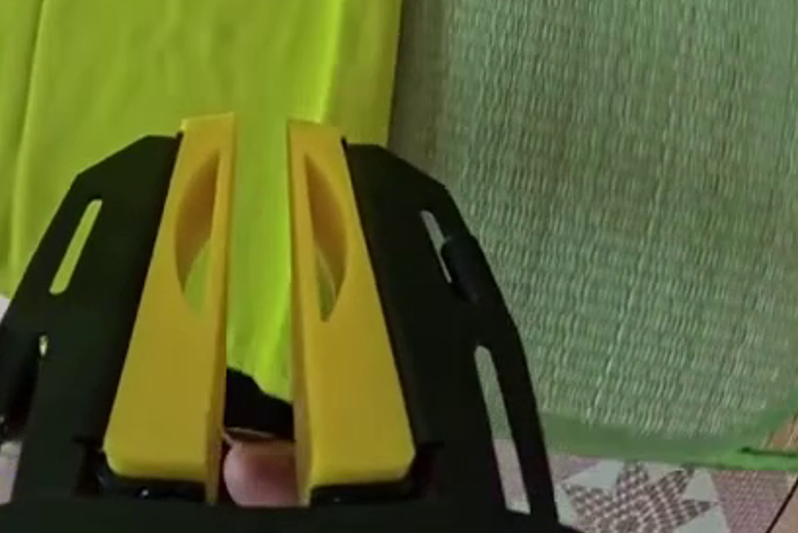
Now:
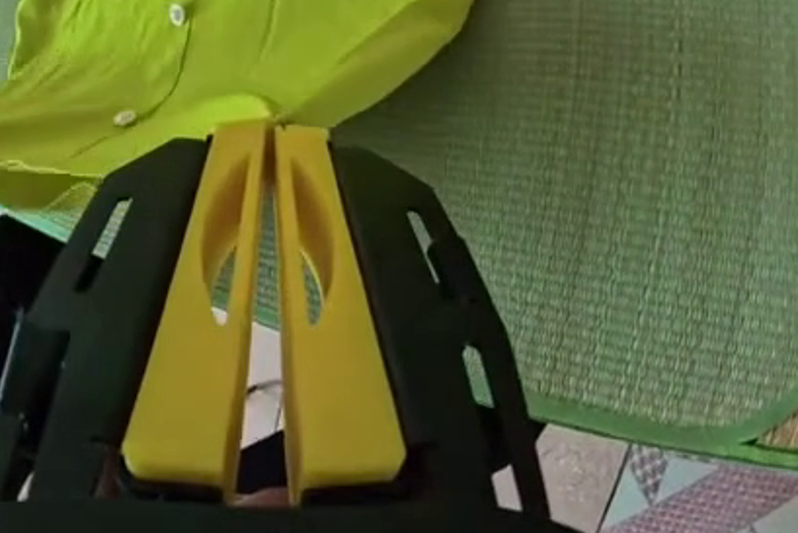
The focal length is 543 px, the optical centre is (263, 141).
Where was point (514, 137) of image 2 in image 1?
[454, 18]
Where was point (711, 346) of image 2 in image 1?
[712, 335]
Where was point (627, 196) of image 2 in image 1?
[621, 121]
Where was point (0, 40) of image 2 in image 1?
out of view
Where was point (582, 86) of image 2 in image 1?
out of view
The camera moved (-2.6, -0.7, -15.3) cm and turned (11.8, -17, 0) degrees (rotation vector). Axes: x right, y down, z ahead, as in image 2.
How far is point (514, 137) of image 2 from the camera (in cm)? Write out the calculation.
Same point in image 1: (454, 18)
Lens distortion: too large to triangulate
Estimated depth ≈ 34.8 cm
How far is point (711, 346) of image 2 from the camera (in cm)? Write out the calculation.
Same point in image 1: (712, 335)
Lens distortion: too large to triangulate
Estimated depth ≈ 25.3 cm
